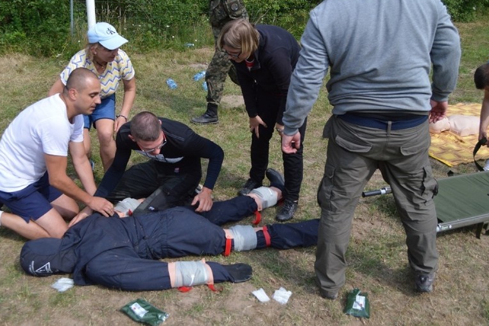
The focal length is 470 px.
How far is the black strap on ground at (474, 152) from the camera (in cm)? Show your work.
Opposite edges: (484, 137), (480, 171)
Physical size ~ 33.6 cm
Size in the image = sqrt((484 - 480)**2 + (171 - 137)**2) = 34 px
Depth = focal length * physical size / size in the image = 470 * 33.6 / 34 = 464.5 cm
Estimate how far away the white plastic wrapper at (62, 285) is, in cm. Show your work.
Opposite edges: (54, 289), (72, 279)
Physical size ~ 13.3 cm
Size in the image = sqrt((72 - 54)**2 + (289 - 279)**2) = 21 px
Depth = focal length * physical size / size in the image = 470 * 13.3 / 21 = 297.7 cm
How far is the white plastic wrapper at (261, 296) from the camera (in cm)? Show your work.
Opposite edges: (256, 289), (266, 302)
Physical size ~ 10.3 cm
Size in the image = sqrt((266 - 256)**2 + (302 - 289)**2) = 16 px
Depth = focal length * physical size / size in the image = 470 * 10.3 / 16 = 302.6 cm
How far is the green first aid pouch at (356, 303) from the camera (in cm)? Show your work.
Opposite edges: (356, 288), (356, 317)
Physical size ~ 17.8 cm
Size in the image = 317 - 288 = 29 px
Depth = focal length * physical size / size in the image = 470 * 17.8 / 29 = 288.5 cm
